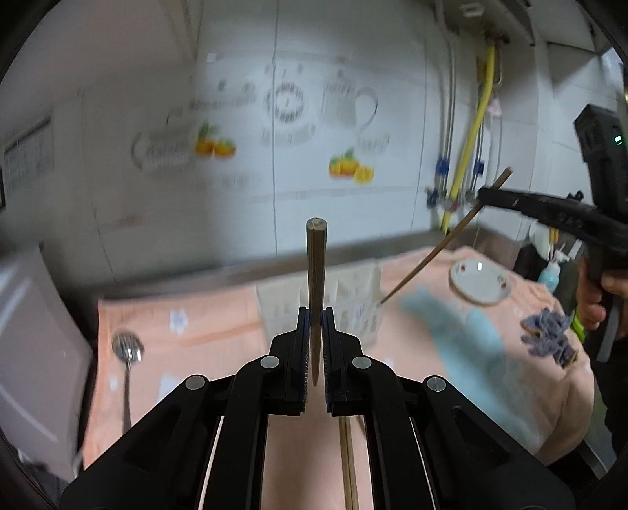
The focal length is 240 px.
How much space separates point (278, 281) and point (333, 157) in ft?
0.777

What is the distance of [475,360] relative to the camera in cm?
34.7

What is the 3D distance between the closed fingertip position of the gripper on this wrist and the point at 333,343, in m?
0.039

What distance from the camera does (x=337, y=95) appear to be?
352 mm

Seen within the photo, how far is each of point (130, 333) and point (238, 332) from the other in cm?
21.3

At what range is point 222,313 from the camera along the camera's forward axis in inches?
15.87

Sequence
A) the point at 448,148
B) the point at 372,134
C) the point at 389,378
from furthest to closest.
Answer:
the point at 448,148 > the point at 372,134 > the point at 389,378

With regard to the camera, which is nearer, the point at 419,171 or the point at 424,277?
the point at 419,171

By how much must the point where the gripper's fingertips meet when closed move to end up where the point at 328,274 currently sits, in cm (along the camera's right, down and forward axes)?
(1.8, -0.5, 22.6)

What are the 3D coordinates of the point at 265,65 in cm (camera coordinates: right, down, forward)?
(-8.0, -29.4, 28.6)

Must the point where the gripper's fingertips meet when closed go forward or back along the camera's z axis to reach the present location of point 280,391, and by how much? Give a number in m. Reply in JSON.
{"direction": "back", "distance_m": 0.061}

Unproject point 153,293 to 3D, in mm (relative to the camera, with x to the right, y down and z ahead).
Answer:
(-288, 70, 354)

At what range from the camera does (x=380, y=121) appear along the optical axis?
1.321ft

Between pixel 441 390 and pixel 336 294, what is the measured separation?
1.028 ft

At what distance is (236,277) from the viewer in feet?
1.332

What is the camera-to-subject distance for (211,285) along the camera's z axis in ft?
1.290

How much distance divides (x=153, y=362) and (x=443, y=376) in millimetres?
505

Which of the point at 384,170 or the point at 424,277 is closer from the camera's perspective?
the point at 384,170

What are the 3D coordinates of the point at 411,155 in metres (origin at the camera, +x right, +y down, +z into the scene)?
(0.206, -0.214, 0.464)

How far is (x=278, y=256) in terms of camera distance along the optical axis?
0.450 metres

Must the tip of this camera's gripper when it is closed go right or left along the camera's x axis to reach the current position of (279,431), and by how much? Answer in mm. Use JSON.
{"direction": "left", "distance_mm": 49}

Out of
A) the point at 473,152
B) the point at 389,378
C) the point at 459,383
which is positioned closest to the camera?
the point at 389,378

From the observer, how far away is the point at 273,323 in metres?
0.282

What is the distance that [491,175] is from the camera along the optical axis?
54.7 cm

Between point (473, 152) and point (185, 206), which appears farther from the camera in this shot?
point (473, 152)

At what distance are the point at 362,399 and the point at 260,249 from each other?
1.278 ft

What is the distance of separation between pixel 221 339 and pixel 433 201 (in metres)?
0.557
